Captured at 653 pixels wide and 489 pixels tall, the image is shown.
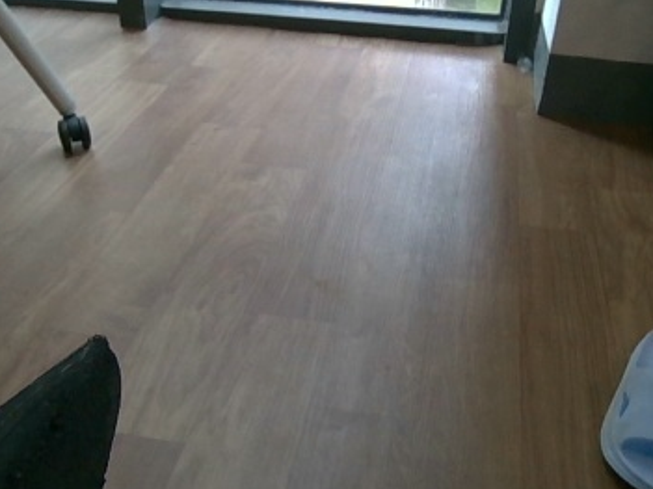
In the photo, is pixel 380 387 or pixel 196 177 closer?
pixel 380 387

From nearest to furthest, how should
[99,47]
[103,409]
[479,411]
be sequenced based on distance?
[103,409] → [479,411] → [99,47]

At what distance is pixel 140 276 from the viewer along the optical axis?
2.855 ft

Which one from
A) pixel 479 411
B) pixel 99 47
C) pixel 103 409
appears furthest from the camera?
pixel 99 47

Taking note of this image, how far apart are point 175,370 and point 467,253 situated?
0.374 meters

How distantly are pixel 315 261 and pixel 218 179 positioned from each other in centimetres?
23.8

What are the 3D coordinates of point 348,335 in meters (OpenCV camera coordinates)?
(0.024, 0.095, 0.786)

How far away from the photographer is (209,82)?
52.41 inches

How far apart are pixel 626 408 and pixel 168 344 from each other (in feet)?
1.463

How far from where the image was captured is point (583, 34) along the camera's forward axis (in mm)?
1136

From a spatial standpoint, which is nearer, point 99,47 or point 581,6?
point 581,6

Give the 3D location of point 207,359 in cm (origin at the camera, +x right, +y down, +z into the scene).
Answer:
(-12.0, 11.5, 75.9)

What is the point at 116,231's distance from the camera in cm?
94.1

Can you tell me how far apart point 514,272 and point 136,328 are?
1.414 feet

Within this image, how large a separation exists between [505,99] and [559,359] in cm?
63.8

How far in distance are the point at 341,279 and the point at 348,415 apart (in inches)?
7.92

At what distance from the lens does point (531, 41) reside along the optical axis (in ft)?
4.547

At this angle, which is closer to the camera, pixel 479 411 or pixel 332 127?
pixel 479 411

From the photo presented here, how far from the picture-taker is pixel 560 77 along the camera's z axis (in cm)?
118.4

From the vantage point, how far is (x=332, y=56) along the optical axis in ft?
4.705

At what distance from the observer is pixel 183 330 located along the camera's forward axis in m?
0.793

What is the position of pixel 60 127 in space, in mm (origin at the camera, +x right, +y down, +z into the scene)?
(-384, -170, 1074)

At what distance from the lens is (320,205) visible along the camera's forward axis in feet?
3.247
